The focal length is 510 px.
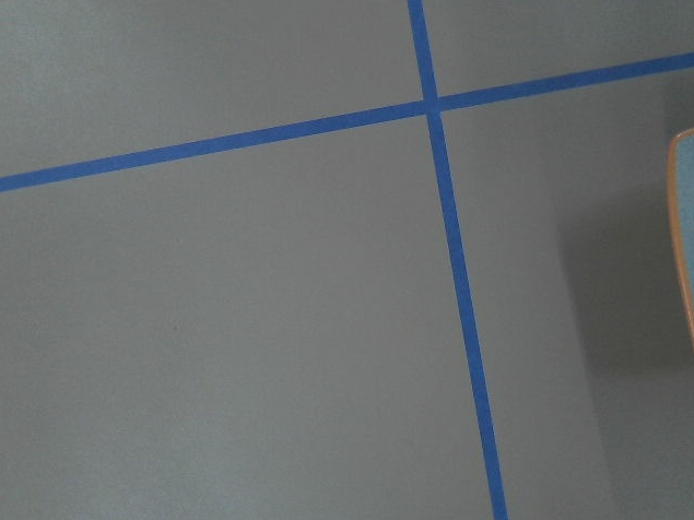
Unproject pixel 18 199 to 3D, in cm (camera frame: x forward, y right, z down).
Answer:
(35.4, -23.0, -4.2)

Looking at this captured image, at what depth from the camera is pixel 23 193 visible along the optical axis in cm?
35.4

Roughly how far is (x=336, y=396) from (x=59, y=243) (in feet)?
0.731

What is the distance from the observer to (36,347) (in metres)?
0.359

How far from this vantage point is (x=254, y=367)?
36.2 centimetres

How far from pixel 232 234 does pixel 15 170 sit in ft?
0.515

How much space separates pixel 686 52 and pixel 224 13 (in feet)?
1.062

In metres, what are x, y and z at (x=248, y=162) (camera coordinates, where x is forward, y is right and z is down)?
(0.355, -0.069, -0.068)

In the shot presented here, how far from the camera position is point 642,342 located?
0.363 metres

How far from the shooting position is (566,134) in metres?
0.356

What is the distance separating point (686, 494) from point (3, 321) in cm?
50.9

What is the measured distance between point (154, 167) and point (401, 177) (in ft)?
0.567

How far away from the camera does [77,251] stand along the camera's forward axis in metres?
0.356

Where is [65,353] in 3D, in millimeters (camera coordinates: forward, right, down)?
(359, -200, 66)

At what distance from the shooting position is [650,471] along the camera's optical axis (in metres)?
0.368

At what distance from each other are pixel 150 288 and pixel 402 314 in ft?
0.589

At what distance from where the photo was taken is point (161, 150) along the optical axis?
1.159 feet

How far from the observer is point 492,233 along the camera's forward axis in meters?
0.359
